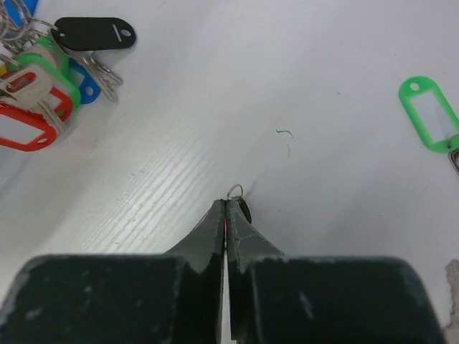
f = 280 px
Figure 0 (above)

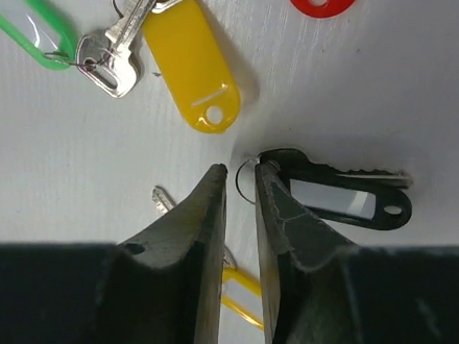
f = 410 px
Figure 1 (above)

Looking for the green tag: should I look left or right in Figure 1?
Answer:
left
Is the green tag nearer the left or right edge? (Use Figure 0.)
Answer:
right
